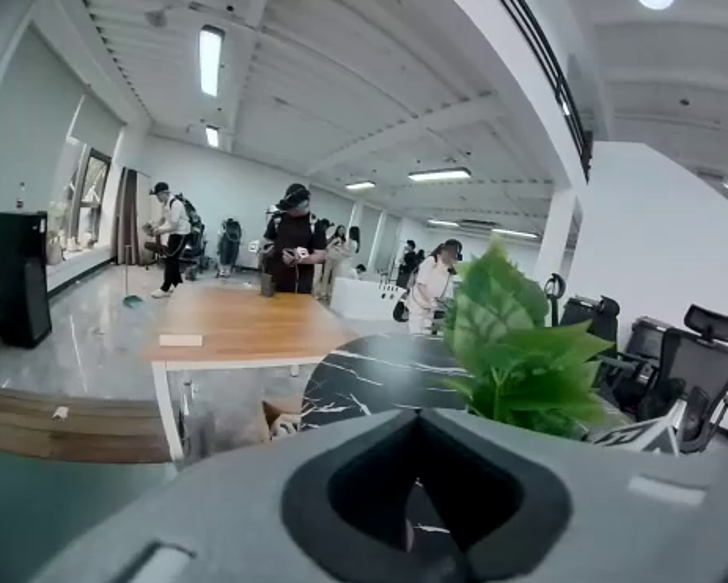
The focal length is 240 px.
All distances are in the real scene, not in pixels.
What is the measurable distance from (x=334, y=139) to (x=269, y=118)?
3.514 feet

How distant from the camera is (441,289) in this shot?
7.368 feet

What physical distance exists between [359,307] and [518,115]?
3.576m

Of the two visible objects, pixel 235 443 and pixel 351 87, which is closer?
pixel 235 443

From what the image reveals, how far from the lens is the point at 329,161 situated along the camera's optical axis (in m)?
4.432

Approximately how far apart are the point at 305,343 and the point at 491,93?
249.1 cm

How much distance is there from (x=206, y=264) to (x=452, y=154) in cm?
533.3

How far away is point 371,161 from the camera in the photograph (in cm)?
427.7

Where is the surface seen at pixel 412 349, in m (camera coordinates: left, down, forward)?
(-0.131, 0.162, 0.634)

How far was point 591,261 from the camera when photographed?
2.632m

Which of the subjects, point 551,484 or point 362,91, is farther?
point 362,91

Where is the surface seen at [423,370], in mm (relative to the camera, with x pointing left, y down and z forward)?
(-135, 185, 523)

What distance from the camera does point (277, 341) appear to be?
109.1cm

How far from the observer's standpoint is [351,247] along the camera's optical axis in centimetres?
472.0

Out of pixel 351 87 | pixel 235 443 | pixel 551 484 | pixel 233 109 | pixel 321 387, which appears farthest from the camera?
pixel 233 109

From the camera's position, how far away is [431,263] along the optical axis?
2270 millimetres

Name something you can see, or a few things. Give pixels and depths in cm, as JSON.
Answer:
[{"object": "rectangular wooden desk", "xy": [238, 326], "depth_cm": 115.2}]

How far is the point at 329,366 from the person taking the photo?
466 millimetres
